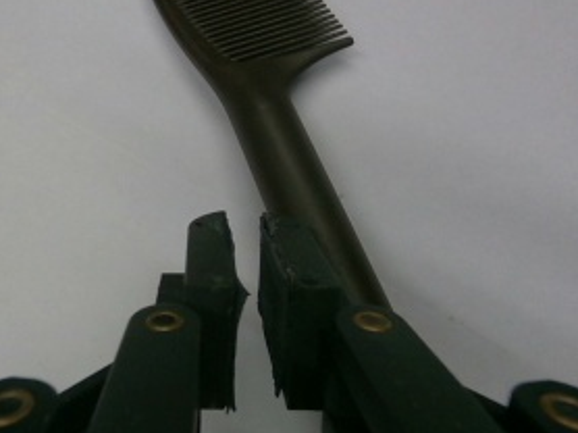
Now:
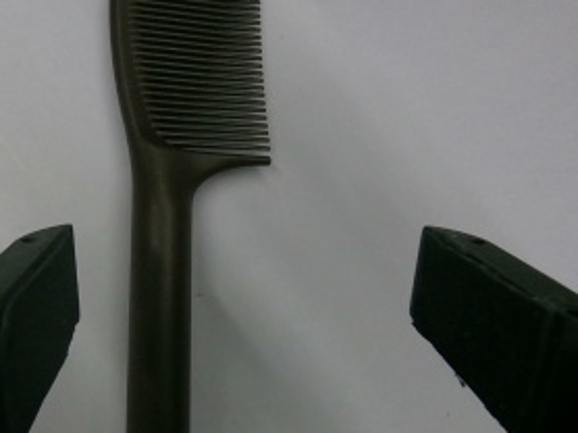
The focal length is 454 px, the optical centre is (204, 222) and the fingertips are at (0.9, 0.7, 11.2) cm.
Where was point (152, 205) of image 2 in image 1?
[257, 104]
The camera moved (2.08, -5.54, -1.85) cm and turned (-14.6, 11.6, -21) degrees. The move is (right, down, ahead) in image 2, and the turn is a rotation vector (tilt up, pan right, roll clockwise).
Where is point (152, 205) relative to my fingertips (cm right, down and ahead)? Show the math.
Match in image 1: (257, 104)
Lens distortion: small
Corrected for the turn = (257, 104) rotated by (14.6, -11.6, 21) degrees = (232, -13)
Parallax in y = -13 - 205 = -218 px
Pixels from centre = -13 - 222 = -235 px
Depth = (focal length * move down - pixels from centre * move ahead) / parallax = (454 * (-5.54) - (-235) * (-1.85)) / (-218) = (-2515.16 - 434.75) / (-218) = -2949.91 / (-218) = 13.5 cm
Right of the camera = (x - centre x) * depth / focal length = (152 - 204) * 13.5 / 454 = -1.5 cm
Down from the camera = (y - centre y) * depth / focal length = (205 - 222) * 13.5 / 454 = -0.5 cm
Offset = (right, down, depth) - fingertips = (-1.5, -0.5, 13.5) - (0.9, 0.7, 11.2) = (-2.4, -1.2, 2.3) cm
If I closed now, would that point be between the fingertips? no
